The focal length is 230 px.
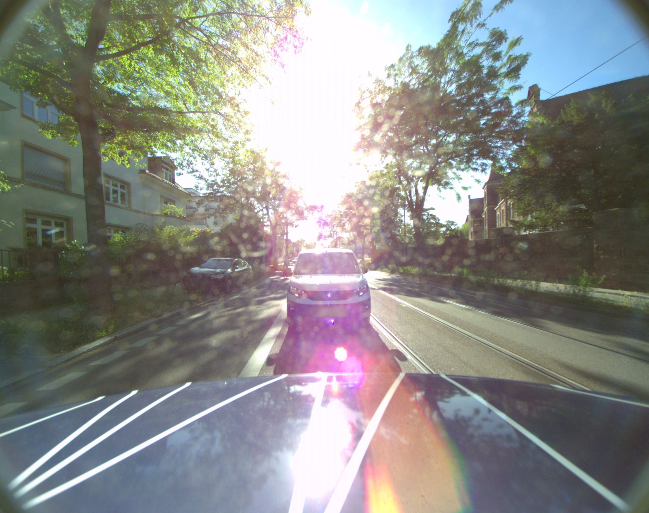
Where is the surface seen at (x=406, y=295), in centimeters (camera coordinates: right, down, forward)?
(336, 153, 945)

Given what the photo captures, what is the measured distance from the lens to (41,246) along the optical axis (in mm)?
11188

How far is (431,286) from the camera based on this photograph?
39.2 ft

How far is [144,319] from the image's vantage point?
592 cm

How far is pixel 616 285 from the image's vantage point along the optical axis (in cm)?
778

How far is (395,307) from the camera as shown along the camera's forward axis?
732cm

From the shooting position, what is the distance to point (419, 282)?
13.9 metres

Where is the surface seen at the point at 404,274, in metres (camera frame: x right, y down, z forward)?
(6.14, 1.18, 17.70)

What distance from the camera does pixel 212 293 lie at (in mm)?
9570

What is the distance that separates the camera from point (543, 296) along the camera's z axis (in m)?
7.51

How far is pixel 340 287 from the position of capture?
4.62 metres

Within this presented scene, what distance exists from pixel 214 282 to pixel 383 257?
28.9 meters

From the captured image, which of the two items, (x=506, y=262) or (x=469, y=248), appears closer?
(x=506, y=262)

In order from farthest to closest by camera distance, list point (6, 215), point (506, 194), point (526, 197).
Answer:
1. point (506, 194)
2. point (526, 197)
3. point (6, 215)

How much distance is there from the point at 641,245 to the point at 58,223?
80.6 ft

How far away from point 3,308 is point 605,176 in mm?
22918

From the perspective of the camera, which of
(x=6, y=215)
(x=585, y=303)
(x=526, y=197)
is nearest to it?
(x=585, y=303)

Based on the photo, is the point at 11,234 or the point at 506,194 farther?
the point at 506,194

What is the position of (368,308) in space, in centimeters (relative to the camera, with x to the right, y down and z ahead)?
(85, 97, 449)

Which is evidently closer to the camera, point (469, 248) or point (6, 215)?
point (6, 215)

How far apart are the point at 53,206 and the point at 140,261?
5.82 meters

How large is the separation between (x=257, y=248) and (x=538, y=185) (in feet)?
90.7

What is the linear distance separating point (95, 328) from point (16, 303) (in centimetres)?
368
